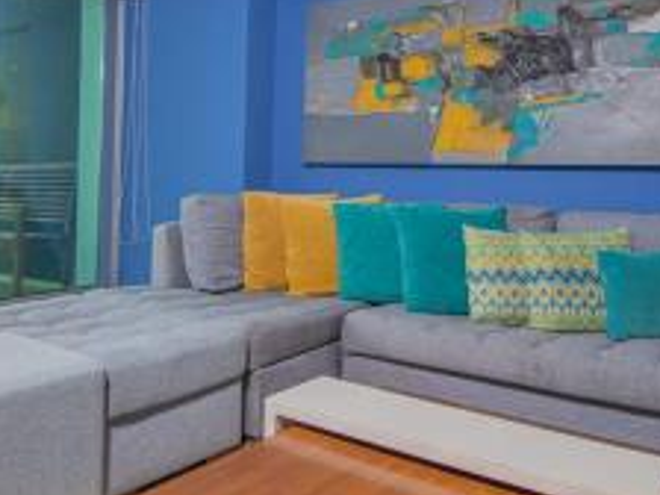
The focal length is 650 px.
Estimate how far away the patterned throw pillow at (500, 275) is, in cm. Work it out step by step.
Opposite edges: (495, 229), (500, 324)
Actual size ≈ 37.2 cm
Size in pixels = sqrt((500 - 495)^2 + (324 - 229)^2) = 95 px
Distance from the camera = focal length * actual size / size in pixels = 650 * 37.2 / 95 = 254.5 cm
